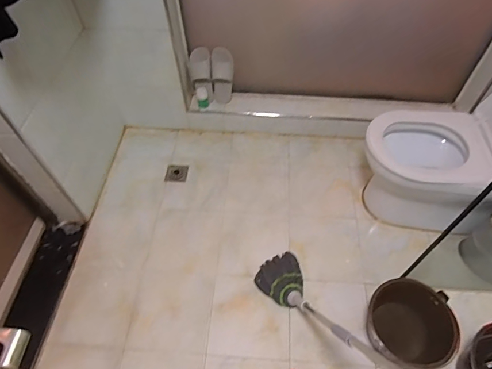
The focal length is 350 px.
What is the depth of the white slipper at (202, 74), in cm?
171.3
